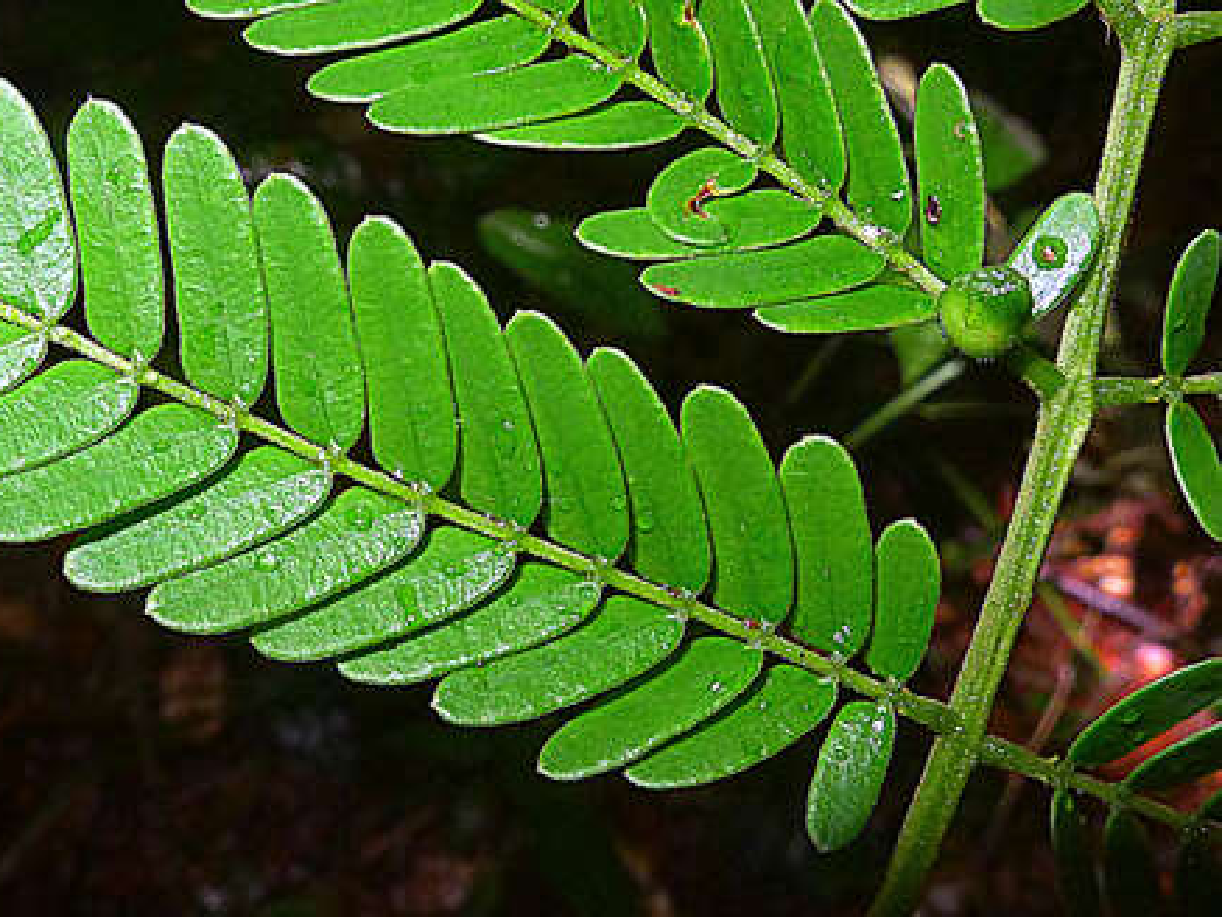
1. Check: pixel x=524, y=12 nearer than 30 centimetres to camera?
yes
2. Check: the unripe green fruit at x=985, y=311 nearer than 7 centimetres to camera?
no
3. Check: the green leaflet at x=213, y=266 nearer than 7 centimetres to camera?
no
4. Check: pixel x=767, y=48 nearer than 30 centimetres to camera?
yes
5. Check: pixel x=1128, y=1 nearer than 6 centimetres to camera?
no
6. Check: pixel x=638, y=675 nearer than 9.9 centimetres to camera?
no
